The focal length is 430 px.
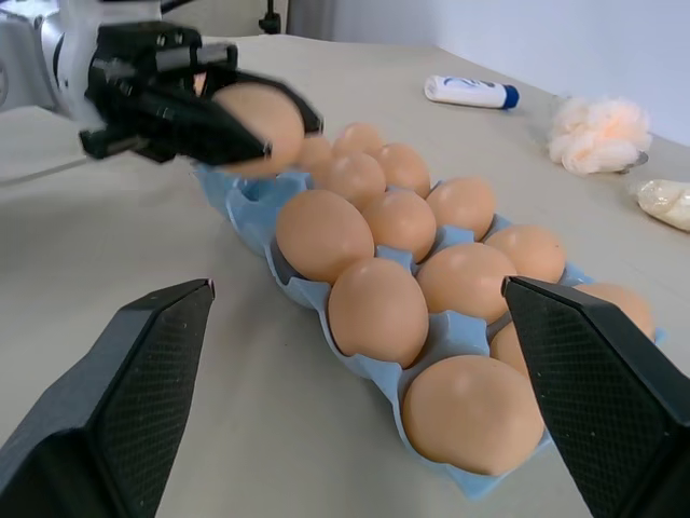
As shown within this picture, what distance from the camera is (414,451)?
0.494 feet

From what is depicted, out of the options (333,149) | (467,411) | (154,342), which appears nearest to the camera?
(154,342)

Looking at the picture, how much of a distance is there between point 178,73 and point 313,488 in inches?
7.84

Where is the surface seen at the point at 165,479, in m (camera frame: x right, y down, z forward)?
(-0.031, 0.040, 0.075)

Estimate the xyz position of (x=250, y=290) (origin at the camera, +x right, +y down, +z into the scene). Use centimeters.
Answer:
(-4.9, 1.8, 22.9)

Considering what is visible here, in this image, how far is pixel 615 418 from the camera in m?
0.065

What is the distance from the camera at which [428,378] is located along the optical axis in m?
0.157

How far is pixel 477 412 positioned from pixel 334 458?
5.6cm

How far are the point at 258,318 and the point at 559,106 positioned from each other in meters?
0.434

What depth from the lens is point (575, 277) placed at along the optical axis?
0.225m

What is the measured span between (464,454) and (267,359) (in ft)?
0.304

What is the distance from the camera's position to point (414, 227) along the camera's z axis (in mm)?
220

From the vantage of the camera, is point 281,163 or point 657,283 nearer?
point 281,163

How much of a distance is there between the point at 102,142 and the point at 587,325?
8.13 inches

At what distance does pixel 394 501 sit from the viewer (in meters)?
0.150

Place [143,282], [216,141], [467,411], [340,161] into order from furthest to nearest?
[340,161]
[143,282]
[216,141]
[467,411]

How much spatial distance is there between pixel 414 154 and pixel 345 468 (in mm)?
203

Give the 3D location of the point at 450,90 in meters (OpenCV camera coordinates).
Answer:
(0.146, -0.224, 0.571)

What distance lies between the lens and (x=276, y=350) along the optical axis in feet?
0.654

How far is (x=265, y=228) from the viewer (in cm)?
21.7

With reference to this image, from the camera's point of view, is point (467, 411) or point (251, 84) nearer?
point (467, 411)

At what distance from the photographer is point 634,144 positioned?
0.429 meters

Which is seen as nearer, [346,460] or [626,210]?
[346,460]
